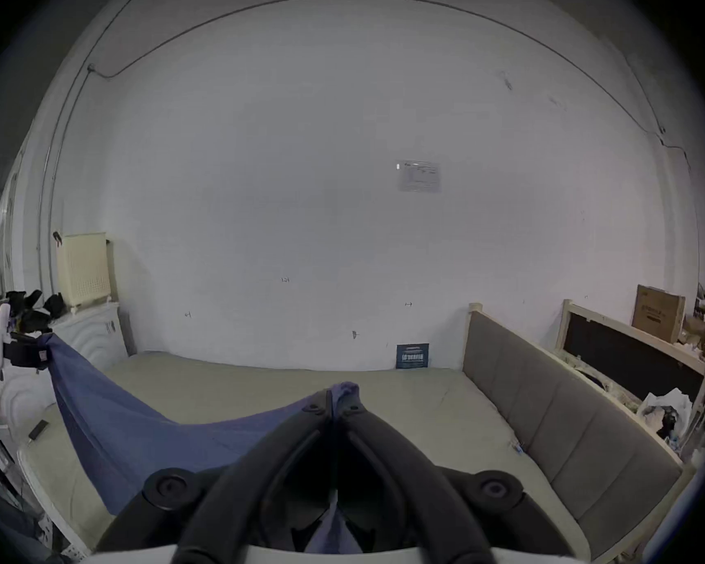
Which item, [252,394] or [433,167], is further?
[433,167]

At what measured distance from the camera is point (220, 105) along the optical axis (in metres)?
0.969

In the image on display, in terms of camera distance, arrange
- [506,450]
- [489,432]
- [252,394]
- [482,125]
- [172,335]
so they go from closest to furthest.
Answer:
1. [506,450]
2. [489,432]
3. [252,394]
4. [482,125]
5. [172,335]

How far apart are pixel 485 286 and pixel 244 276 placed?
4.182 feet

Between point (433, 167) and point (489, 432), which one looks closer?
point (489, 432)

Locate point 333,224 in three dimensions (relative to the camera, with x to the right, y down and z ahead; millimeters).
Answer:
(-87, -276, 1082)

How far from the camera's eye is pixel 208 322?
1.137 metres

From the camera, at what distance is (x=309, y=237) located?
1091 mm

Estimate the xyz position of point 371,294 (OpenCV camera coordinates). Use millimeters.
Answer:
(94, 62, 1128)

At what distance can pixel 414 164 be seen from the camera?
1039mm

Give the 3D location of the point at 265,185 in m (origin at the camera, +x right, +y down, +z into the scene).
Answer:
(-0.428, -0.489, 1.053)

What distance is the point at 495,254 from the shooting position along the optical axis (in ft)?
3.613

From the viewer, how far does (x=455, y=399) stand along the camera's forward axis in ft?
2.662

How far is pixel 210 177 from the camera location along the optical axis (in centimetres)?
103.7

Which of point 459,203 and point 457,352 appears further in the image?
point 457,352

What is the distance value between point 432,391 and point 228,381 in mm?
959

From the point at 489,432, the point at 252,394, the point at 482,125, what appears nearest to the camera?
the point at 489,432

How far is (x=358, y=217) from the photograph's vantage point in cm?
107.9

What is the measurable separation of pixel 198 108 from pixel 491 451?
2.152 metres

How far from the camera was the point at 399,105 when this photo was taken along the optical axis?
98.6 cm

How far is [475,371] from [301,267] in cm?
96.6

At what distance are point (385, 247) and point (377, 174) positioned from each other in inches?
14.18

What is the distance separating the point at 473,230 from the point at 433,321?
51.4 centimetres
